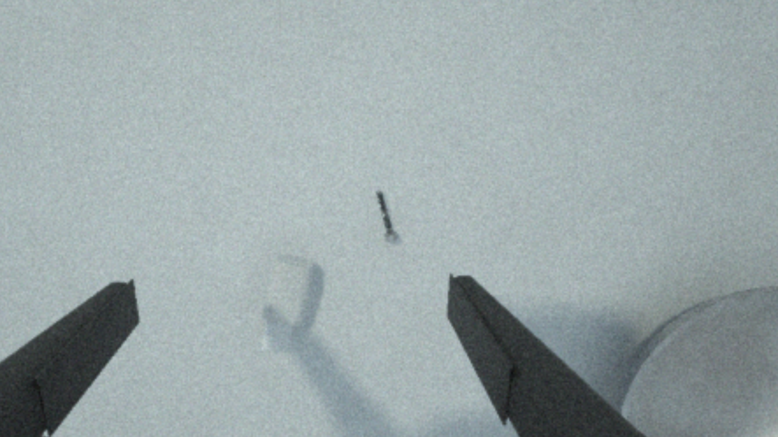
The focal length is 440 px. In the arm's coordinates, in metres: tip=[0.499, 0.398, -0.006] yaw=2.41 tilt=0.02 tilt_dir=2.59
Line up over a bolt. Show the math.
Bolt: pixel (390, 232)
Going straight down, the gripper lands at: (301, 222)
Gap right in the picture ≈ 0.039 m
Gap up in the picture ≈ -0.004 m
Picture right, in the arm's axes = (cos(yaw), sin(yaw)) = (cos(2.41), sin(2.41)) = (-0.744, 0.668)
Picture up, in the arm's axes = (-sin(yaw), cos(yaw)) = (-0.668, -0.744)
Move = gap right * picture right + gap up * picture up = 0.039 * (-0.744, 0.668) + (-0.004) * (-0.668, -0.744) = (-0.026, 0.029) m
Goal = tip + move = (0.499, 0.398) + (-0.026, 0.029) = (0.473, 0.427) m
Distance to move = sqrt((-0.026)^2 + 0.029^2) = 0.039 m
Lined up to begin with (within 0.02 m)? 0.039 >= 0.02, so no
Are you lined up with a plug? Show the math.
Plug: pixel (285, 300)
Going straight down, the gripper lands at: (301, 222)
Gap right in the picture ≈ -0.007 m
Gap up in the picture ≈ -0.031 m
Picture right, in the arm's axes = (cos(yaw), sin(yaw)) = (cos(2.41), sin(2.41)) = (-0.744, 0.668)
Picture up, in the arm's axes = (-sin(yaw), cos(yaw)) = (-0.668, -0.744)
Move = gap right * picture right + gap up * picture up = -0.007 * (-0.744, 0.668) + (-0.031) * (-0.668, -0.744) = (0.026, 0.018) m
Goal = tip + move = (0.499, 0.398) + (0.026, 0.018) = (0.525, 0.416) m
Distance to move = sqrt(0.026^2 + 0.018^2) = 0.032 m
Lined up (within 0.02 m)? 0.032 >= 0.02, so no
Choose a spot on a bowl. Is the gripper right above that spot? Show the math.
Bowl: pixel (759, 388)
Going straight down, the gripper lands at: (301, 222)
Gap right in the picture ≈ 0.229 m
Gap up in the picture ≈ -0.092 m
Picture right, in the arm's axes = (cos(yaw), sin(yaw)) = (cos(2.41), sin(2.41)) = (-0.744, 0.668)
Picture up, in the arm's axes = (-sin(yaw), cos(yaw)) = (-0.668, -0.744)
Move = gap right * picture right + gap up * picture up = 0.229 * (-0.744, 0.668) + (-0.092) * (-0.668, -0.744) = (-0.109, 0.221) m
Goal = tip + move = (0.499, 0.398) + (-0.109, 0.221) = (0.390, 0.619) m
Distance to move = sqrt((-0.109)^2 + 0.221^2) = 0.246 m
Lined up (within 0.02 m)? 0.246 >= 0.02, so no
